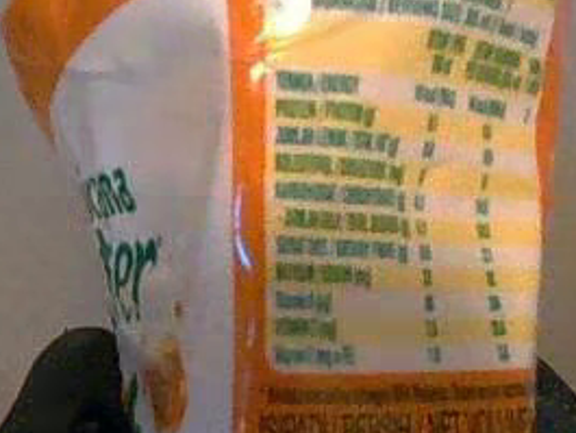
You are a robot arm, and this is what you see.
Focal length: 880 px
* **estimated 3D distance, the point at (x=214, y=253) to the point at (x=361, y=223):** 0.01 metres.
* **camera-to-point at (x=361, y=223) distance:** 0.06 metres.
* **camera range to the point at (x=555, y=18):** 0.07 metres.
